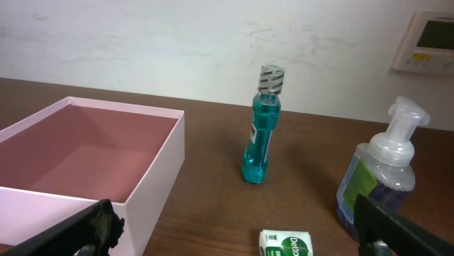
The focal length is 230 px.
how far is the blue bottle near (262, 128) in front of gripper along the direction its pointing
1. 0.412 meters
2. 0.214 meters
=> 2.
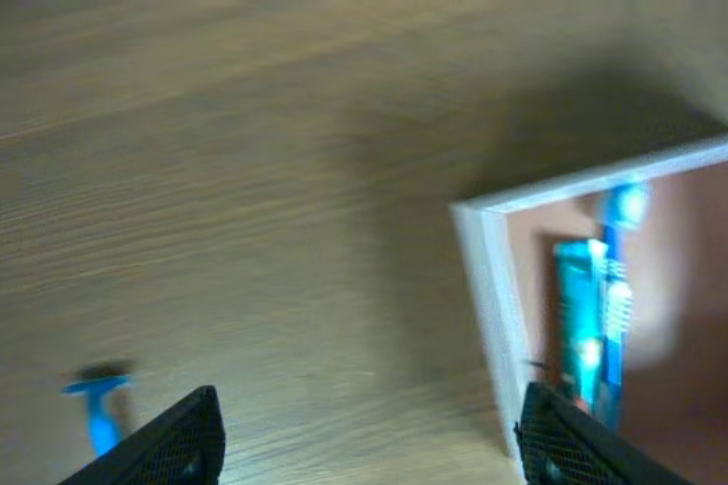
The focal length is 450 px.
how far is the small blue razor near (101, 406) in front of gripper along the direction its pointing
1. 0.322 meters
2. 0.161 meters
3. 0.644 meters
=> 2.
